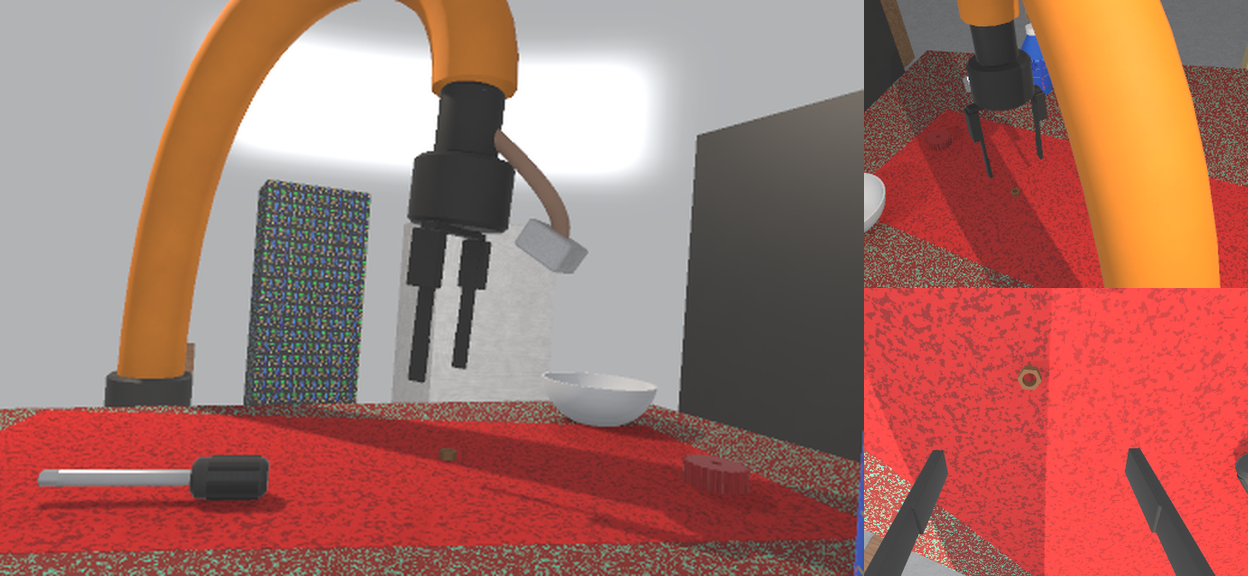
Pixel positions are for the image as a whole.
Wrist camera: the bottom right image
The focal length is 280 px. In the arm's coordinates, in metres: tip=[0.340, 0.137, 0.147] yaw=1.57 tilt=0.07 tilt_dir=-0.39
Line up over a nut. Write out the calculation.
Nut: pixel (1027, 384)
Where the gripper would land: (1038, 391)
Gap right in the image ≈ -0.007 m
Gap up in the image ≈ 0.007 m
Image right, in the arm's axes = (cos(yaw), sin(yaw)) = (cos(1.57), sin(1.57)) = (0.001, 1.000)
Image up, in the arm's axes = (-sin(yaw), cos(yaw)) = (-1.000, 0.001)
Move = gap right × image right + gap up × image up = -0.007 × (0.001, 1.000) + 0.007 × (-1.000, 0.001) = (-0.007, -0.007) m
Target = tip + move = (0.340, 0.137) + (-0.007, -0.007) = (0.333, 0.130) m
Length of the move = √((-0.007)² + (-0.007)²) = 0.010 m
Lined up to begin with (within 0.02 m)? 0.010 < 0.02, so yes
